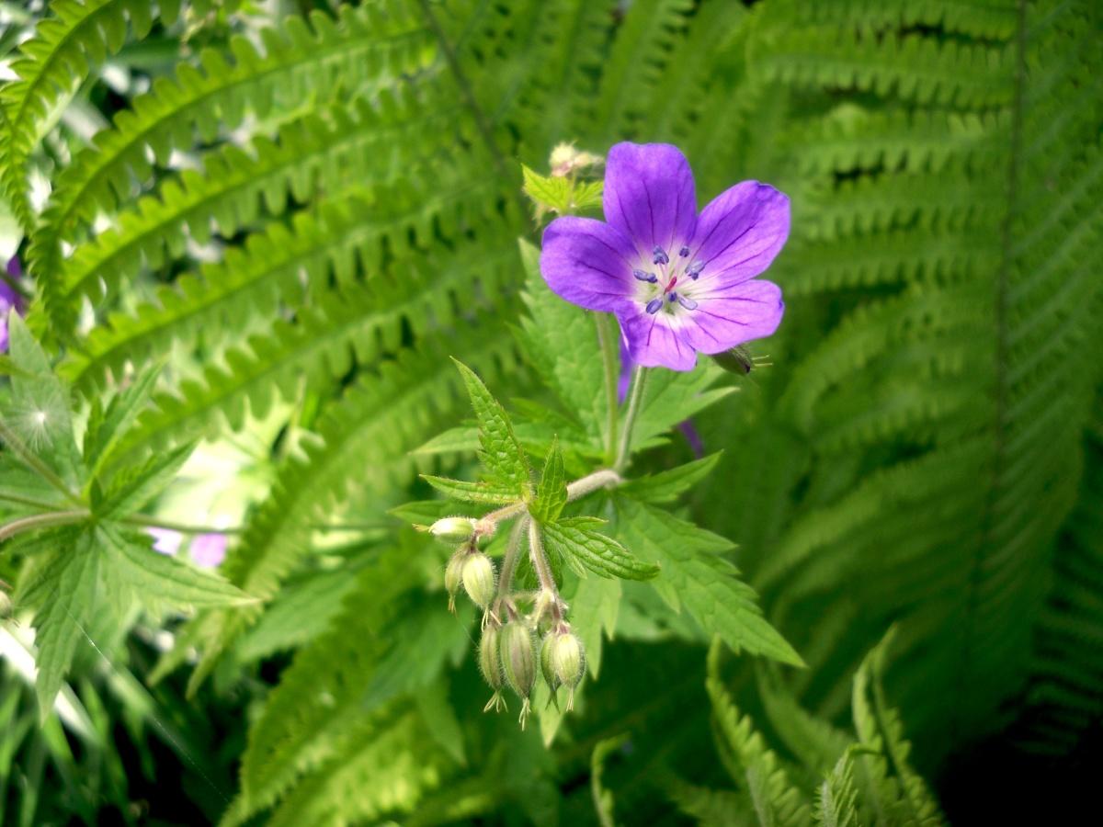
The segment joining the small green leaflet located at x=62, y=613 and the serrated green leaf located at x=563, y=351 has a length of 8.3 centimetres.
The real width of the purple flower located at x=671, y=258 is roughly 3.2 centimetres.
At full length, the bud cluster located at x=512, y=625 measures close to 2.9 centimetres.
